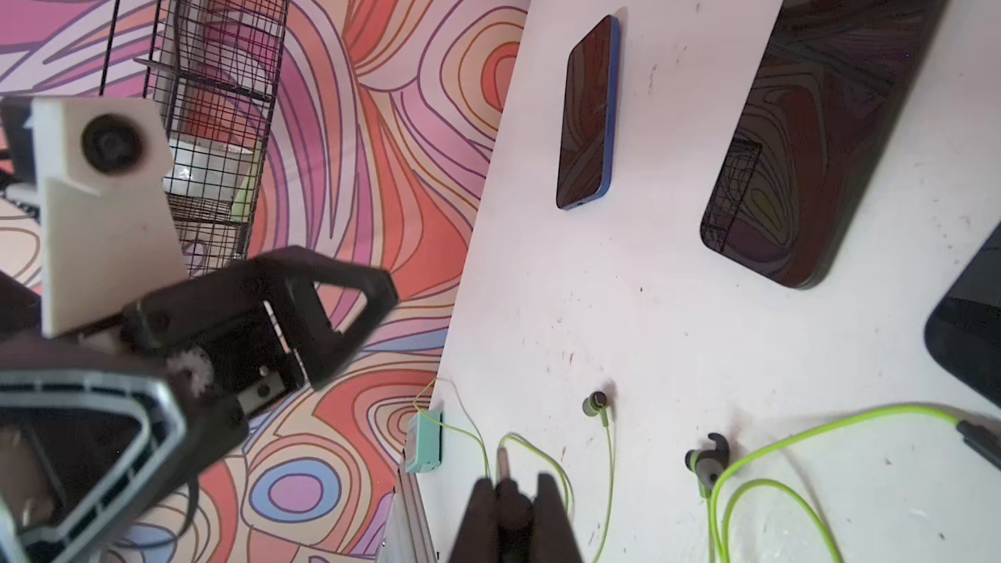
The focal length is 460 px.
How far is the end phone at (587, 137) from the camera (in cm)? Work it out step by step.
Actual size ≈ 15.4 cm
Opposite edges: (582, 204), (596, 23)
Apparent size = sqrt((596 - 582)^2 + (204 - 23)^2) = 182 px
Depth = focal length * actual size / apparent size = 460 * 15.4 / 182 = 38.9 cm
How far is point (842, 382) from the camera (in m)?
0.185
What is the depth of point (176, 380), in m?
0.138
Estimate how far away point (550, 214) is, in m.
0.441
